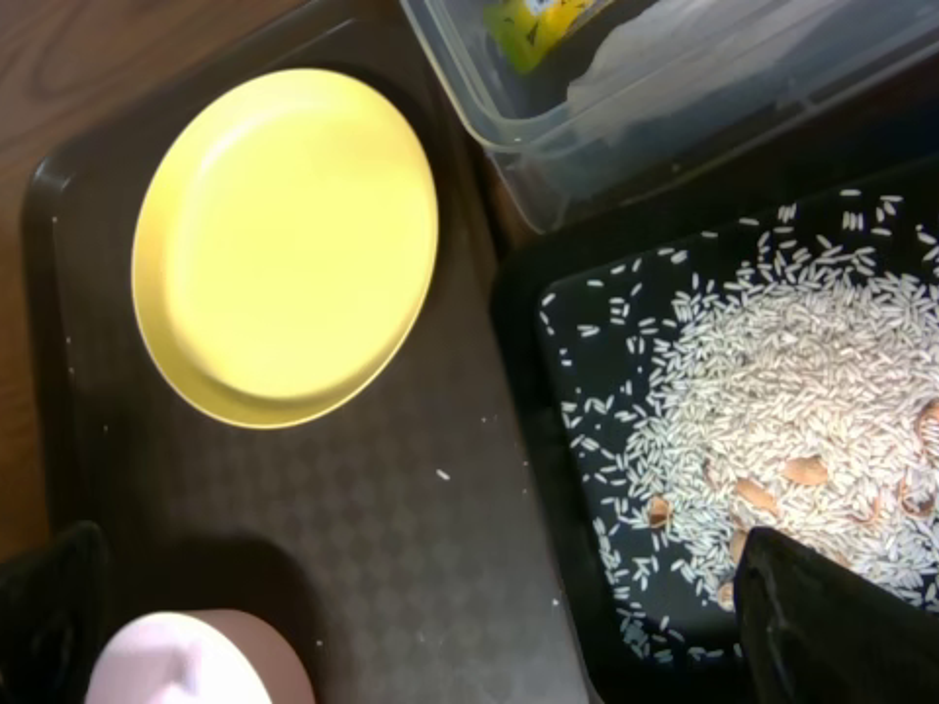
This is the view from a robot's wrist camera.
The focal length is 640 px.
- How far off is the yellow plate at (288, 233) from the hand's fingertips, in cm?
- 27 centimeters
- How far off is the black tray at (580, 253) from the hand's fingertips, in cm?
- 21 centimeters
